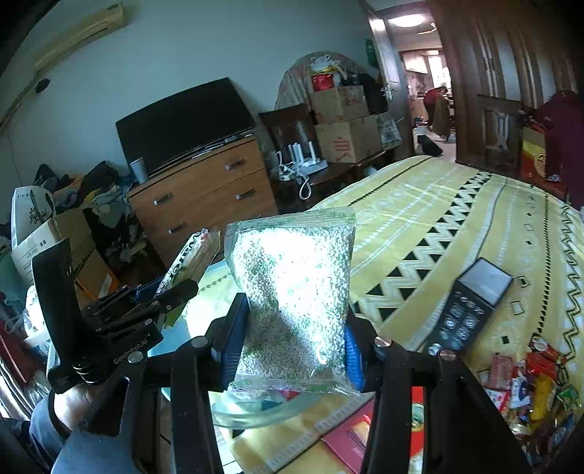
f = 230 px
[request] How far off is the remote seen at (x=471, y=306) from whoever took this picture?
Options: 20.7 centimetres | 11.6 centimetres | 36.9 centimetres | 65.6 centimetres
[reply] 20.7 centimetres
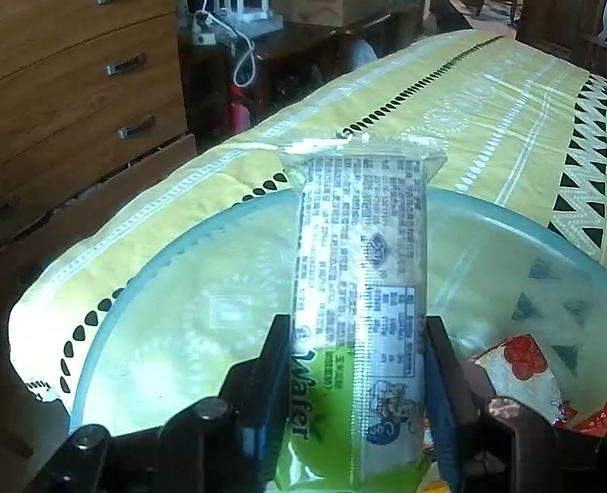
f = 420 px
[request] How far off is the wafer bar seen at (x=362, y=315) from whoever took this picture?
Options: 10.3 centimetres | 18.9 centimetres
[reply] 10.3 centimetres
